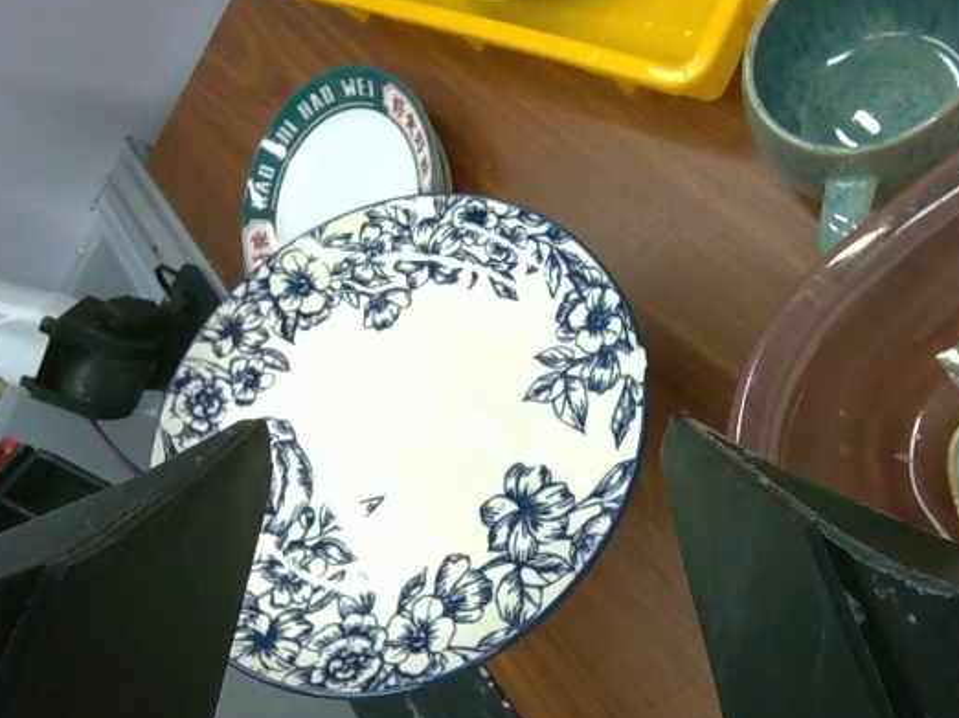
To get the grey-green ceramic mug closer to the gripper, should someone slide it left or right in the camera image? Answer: left
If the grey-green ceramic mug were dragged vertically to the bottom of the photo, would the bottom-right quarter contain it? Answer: yes
